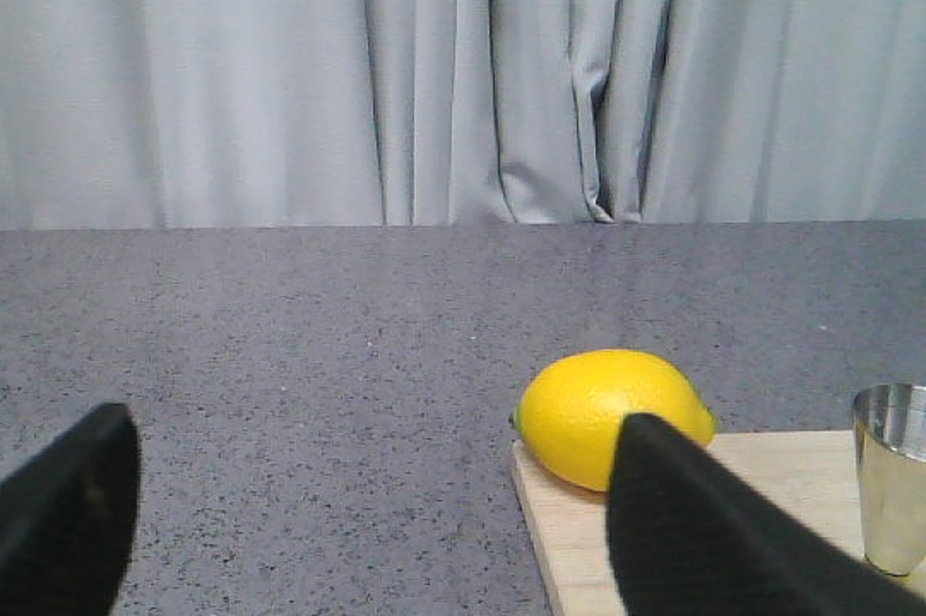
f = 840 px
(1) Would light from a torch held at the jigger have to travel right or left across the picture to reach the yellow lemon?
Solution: left
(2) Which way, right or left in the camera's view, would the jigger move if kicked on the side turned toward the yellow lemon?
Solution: right
